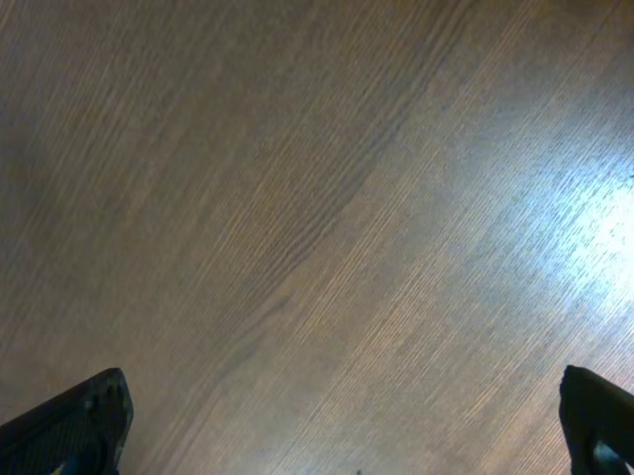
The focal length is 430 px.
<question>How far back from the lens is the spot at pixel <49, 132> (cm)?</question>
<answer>32.3 cm</answer>
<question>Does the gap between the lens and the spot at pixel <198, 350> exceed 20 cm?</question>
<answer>yes</answer>
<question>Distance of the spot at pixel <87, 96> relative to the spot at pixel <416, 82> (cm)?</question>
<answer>23.9 cm</answer>
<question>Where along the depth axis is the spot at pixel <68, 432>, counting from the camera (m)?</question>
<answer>0.080 m</answer>
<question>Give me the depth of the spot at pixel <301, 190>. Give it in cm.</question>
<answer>32.3 cm</answer>
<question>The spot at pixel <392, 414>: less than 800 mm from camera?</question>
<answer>yes</answer>
